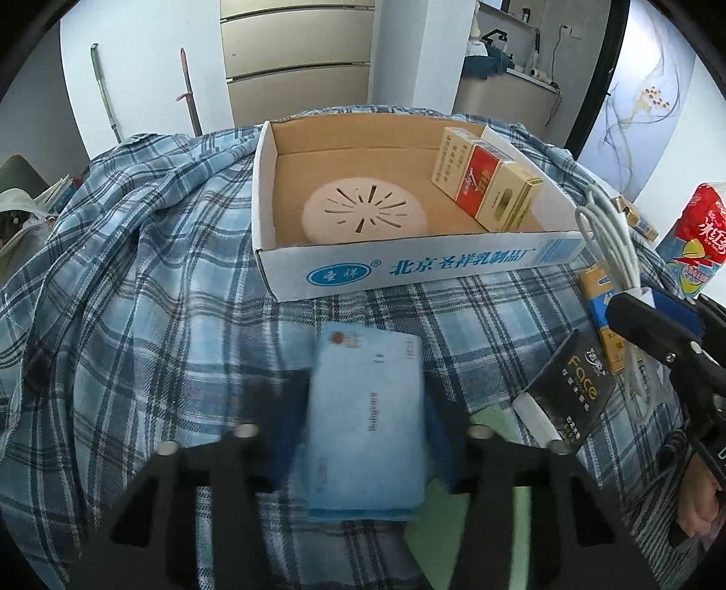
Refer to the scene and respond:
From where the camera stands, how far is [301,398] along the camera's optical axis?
0.099 metres

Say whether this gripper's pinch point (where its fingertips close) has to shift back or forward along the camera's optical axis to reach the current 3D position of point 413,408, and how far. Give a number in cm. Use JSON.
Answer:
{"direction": "back", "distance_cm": 2.8}

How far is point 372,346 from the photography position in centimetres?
11.7

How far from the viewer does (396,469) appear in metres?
0.088

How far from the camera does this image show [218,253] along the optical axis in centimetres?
16.4

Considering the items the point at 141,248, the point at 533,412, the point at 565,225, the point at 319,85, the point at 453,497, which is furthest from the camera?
the point at 319,85

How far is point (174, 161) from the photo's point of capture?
0.777 ft

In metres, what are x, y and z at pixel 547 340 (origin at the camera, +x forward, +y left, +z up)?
(0.149, -0.117, -0.022)

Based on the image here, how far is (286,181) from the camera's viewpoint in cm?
20.9

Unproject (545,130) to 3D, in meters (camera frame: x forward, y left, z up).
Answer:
(1.276, -1.206, 1.161)

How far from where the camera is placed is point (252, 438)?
0.236 ft

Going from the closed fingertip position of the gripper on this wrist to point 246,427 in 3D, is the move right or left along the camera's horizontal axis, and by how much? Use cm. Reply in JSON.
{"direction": "left", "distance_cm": 3.6}

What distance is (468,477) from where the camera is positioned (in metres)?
0.061

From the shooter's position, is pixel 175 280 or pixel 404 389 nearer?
pixel 404 389

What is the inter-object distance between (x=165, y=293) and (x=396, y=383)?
0.145m

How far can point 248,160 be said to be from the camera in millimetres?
235

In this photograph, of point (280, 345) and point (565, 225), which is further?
point (565, 225)

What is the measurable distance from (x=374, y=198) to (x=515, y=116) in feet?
5.438

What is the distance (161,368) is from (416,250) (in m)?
0.143

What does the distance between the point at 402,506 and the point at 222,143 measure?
0.357 m

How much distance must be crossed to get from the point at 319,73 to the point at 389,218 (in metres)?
0.963

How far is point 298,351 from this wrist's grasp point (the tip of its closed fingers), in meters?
0.034

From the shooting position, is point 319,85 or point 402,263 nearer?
point 402,263

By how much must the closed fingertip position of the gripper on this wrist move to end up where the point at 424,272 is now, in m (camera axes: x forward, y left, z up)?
(0.020, -0.034, 0.054)

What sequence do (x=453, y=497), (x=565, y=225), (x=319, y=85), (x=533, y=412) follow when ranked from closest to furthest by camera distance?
(x=453, y=497)
(x=533, y=412)
(x=565, y=225)
(x=319, y=85)

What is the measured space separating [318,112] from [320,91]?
784 mm

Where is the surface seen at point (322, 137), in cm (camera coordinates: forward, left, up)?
(23.2, 3.9, 16.2)
